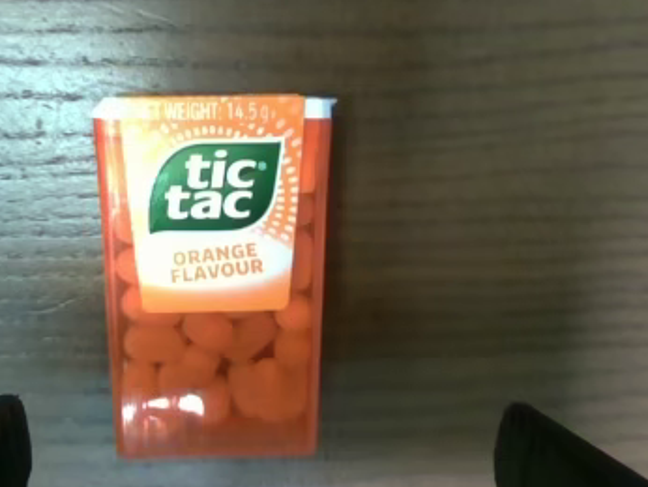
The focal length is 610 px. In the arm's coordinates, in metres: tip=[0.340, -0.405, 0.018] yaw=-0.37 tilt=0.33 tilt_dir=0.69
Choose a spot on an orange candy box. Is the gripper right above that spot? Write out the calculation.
Orange candy box: at (216, 270)
Spot straight below the gripper: (245, 417)
Error right in the image: about -0.005 m
Error up in the image: about 0.026 m
Image right, in the arm's axes = (cos(yaw), sin(yaw)) = (cos(-0.37), sin(-0.37)) = (0.932, -0.362)
Image up, in the arm's axes = (-sin(yaw), cos(yaw)) = (0.362, 0.932)
Move = error right * image right + error up * image up = -0.005 * (0.932, -0.362) + 0.026 * (0.362, 0.932) = (0.005, 0.026) m
Target = tip + move = (0.340, -0.405) + (0.005, 0.026) = (0.345, -0.379) m
Distance to move = sqrt(0.005^2 + 0.026^2) = 0.026 m
Lined up (within 0.02 m)? 0.026 >= 0.02, so no
